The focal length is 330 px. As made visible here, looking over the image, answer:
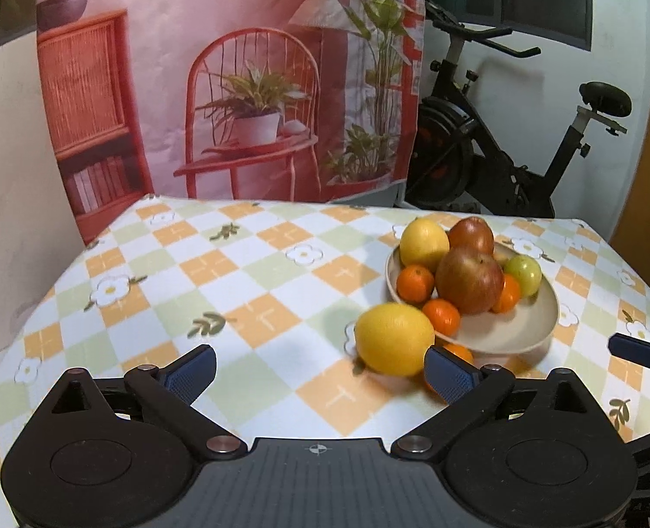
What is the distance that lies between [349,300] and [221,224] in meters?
0.233

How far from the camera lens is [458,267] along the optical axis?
26.7 centimetres

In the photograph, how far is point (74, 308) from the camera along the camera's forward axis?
29.1 centimetres

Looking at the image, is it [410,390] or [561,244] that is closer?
[410,390]

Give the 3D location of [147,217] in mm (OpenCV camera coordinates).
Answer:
(-286, -76, 467)

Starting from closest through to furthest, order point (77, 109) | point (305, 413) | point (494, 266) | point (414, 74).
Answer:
point (305, 413) < point (494, 266) < point (77, 109) < point (414, 74)

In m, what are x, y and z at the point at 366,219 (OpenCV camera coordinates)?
(0.061, -0.065, 0.469)

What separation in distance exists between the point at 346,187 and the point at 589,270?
2.949 feet

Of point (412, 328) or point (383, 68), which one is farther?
point (383, 68)

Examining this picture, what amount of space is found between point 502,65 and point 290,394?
5.168ft

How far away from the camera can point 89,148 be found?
21.61 inches

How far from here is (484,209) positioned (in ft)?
4.556

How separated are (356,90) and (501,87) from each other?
2.508 feet

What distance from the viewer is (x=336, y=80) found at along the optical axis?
90.7 centimetres

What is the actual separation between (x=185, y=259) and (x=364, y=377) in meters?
0.258

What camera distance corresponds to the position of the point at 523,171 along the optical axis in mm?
951

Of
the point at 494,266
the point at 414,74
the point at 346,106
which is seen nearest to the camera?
the point at 494,266

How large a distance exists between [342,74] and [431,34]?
0.606 metres

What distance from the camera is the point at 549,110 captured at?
103.3 cm

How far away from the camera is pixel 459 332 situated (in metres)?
0.283

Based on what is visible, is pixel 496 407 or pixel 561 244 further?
pixel 561 244

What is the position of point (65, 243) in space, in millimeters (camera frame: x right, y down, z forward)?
(-659, -59, 634)

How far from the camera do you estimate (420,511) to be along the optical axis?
4.0 centimetres
